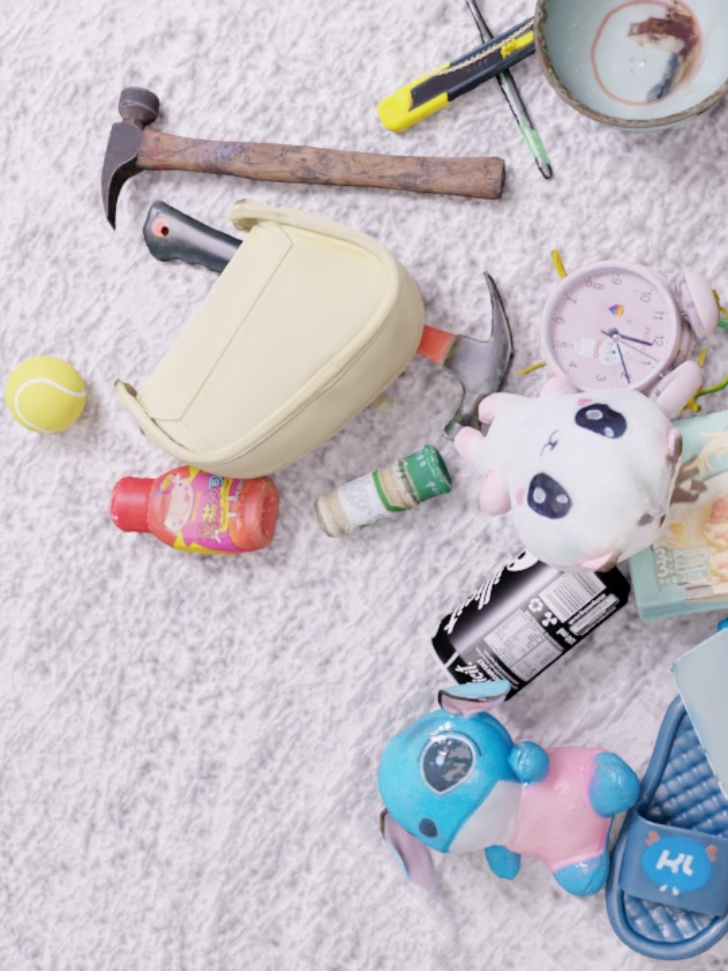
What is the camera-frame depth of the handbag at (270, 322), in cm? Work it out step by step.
Edges: (350, 227), (191, 467)
True size across the line of sight ~ 22.4 cm
Size in the image = sqrt((350 - 191)**2 + (467 - 227)**2) = 288 px
Focal length ~ 1240 px
Distance = focal length * true size / size in the image = 1240 * 22.4 / 288 = 96.4 cm
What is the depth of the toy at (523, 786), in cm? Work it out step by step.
Edges: (377, 784), (638, 784)
True size across the line of sight ~ 19.6 cm
Size in the image = 638 - 377 = 261 px
Distance = focal length * true size / size in the image = 1240 * 19.6 / 261 = 93.1 cm
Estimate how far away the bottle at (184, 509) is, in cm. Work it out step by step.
Edges: (111, 498), (276, 521)
True size across the line of sight ~ 13.7 cm
Size in the image = sqrt((276 - 111)**2 + (521 - 498)**2) = 167 px
Distance = focal length * true size / size in the image = 1240 * 13.7 / 167 = 101.7 cm
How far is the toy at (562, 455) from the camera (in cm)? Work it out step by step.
Edges: (455, 449), (681, 449)
True size across the line of sight ~ 16.2 cm
Size in the image = 681 - 455 = 226 px
Distance = focal length * true size / size in the image = 1240 * 16.2 / 226 = 88.9 cm
